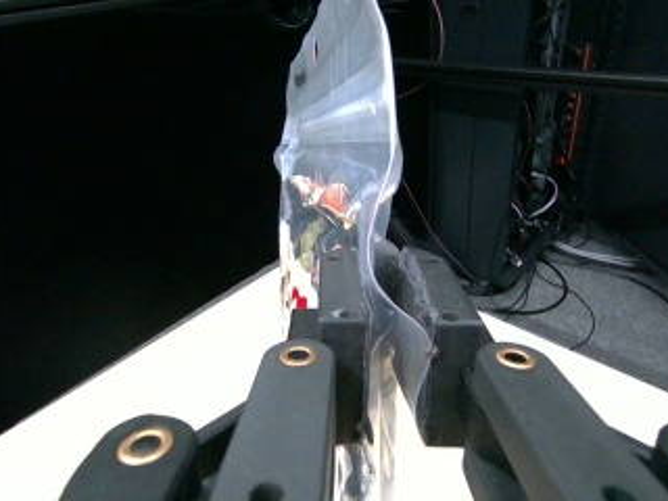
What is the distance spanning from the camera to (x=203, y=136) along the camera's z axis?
1.129 metres

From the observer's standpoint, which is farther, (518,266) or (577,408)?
(518,266)

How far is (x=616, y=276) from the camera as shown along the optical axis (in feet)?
5.110

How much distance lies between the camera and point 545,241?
160.5cm

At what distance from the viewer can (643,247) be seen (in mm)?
1414

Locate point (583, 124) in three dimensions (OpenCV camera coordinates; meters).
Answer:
(0.890, -0.451, 1.611)

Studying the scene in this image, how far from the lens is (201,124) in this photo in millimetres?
1114

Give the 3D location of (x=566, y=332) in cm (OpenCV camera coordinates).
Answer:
(70.4, 25.0, 136.9)

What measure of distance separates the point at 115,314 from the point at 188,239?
253 millimetres

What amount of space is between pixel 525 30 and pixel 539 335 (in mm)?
857

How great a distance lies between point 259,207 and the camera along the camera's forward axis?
1.318 metres

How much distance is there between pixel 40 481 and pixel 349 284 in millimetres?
447

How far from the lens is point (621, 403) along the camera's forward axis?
39.5 centimetres

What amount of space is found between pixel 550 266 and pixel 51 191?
1.556 metres

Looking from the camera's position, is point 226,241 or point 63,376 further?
point 226,241

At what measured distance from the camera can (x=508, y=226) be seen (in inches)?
55.01

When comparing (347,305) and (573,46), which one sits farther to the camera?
(573,46)
